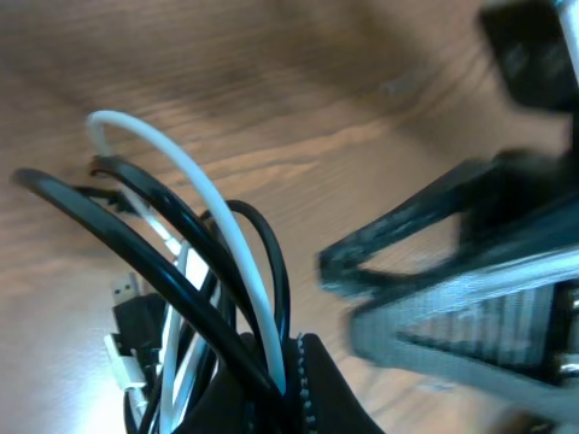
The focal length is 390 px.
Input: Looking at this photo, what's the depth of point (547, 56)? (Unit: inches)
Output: 4.6 inches.
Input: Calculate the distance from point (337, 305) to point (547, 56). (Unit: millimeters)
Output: 271 millimeters.
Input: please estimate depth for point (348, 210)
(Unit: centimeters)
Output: 36.6 centimeters.
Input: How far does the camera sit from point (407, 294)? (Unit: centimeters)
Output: 11.0 centimeters.
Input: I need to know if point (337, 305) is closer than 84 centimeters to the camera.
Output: Yes.
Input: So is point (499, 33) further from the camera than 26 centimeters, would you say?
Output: No.
